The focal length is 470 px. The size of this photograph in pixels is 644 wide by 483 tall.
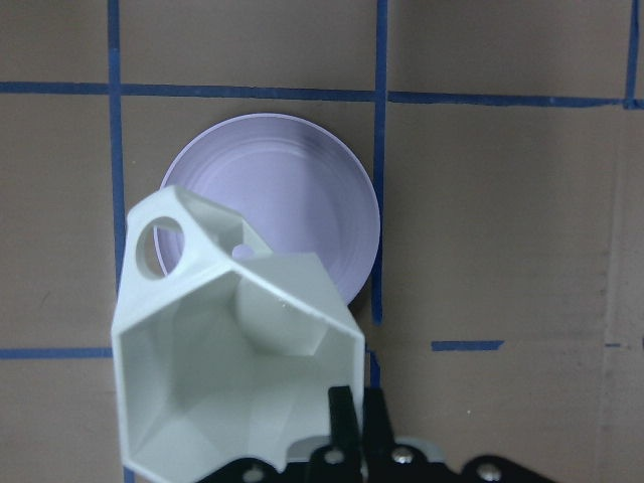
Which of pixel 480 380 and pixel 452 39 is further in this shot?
pixel 480 380

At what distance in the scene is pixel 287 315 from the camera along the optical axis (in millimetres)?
224

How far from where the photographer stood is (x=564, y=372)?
47.5 centimetres

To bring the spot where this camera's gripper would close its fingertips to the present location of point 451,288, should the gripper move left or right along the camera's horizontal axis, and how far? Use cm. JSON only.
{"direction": "right", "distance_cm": 11.0}

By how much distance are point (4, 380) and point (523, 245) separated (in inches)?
20.04

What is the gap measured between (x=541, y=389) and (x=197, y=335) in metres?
0.410

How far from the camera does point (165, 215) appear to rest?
179 mm

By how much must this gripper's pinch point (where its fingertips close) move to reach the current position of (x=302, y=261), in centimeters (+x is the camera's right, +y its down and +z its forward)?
(-2.1, -5.0, 2.6)

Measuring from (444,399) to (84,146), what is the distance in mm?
417

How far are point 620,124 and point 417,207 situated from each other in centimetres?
21.6

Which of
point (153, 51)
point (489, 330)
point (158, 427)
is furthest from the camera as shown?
point (489, 330)

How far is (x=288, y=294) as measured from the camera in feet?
0.463

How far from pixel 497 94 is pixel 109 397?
0.465 m

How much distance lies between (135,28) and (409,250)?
316mm

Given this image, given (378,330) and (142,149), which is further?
(378,330)

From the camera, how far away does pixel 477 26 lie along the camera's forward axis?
1.405ft

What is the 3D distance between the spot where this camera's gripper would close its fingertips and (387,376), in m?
0.313

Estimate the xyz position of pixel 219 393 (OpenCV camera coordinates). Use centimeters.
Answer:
(-4.2, 6.1, 18.5)

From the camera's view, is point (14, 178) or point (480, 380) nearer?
point (14, 178)

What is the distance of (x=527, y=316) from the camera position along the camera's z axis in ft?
1.524

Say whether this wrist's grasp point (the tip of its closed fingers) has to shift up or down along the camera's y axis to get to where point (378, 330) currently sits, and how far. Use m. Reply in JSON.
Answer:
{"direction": "down", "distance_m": 0.029}

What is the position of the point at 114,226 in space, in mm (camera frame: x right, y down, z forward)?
(-193, -13, 423)

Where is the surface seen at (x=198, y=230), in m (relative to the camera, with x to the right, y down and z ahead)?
(-0.044, -0.003, 0.160)

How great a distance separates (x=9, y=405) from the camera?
0.433 m

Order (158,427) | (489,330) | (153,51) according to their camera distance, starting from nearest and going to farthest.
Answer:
(158,427), (153,51), (489,330)

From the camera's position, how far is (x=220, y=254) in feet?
0.480

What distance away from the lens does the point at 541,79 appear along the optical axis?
439 millimetres
